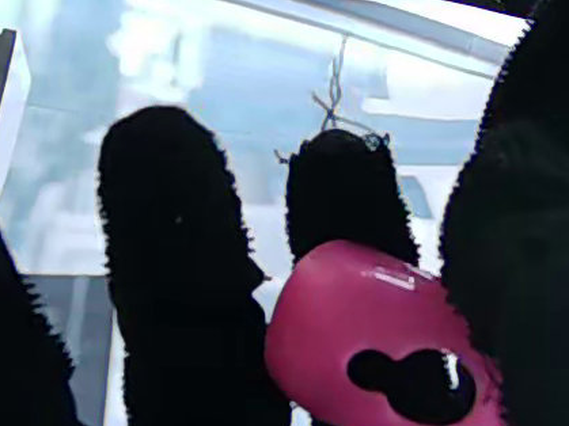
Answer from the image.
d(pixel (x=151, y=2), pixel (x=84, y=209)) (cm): 34
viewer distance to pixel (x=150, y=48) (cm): 94
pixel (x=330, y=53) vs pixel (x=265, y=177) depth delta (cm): 21
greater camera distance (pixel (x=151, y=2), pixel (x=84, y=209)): pixel (x=151, y=2)
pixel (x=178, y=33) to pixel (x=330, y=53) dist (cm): 21
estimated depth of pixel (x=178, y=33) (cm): 97
